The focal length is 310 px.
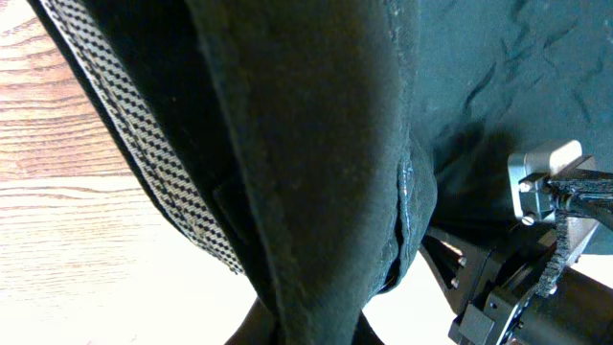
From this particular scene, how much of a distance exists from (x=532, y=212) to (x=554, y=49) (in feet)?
0.517

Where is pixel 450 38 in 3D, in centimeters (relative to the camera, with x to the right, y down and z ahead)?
(10.6, -9.9, 22.7)

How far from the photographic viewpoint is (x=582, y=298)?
16.9 cm

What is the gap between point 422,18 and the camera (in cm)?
21.8

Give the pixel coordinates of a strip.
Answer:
(145, 153)

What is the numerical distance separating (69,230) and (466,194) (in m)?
0.314

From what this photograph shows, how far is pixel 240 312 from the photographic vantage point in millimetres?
292

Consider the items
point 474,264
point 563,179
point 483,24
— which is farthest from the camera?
point 483,24

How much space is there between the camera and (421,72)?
0.233 m

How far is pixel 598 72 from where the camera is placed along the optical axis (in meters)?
0.251

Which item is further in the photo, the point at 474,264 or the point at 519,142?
the point at 519,142

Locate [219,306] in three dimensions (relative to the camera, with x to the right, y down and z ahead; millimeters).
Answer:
(-80, 122, 284)

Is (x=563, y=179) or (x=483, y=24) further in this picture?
(x=483, y=24)

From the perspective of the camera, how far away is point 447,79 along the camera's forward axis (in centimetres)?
23.9

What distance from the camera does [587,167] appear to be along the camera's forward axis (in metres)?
0.167

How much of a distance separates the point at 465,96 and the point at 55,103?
286 mm

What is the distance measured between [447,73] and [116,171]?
0.826ft

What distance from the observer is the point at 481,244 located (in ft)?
0.658
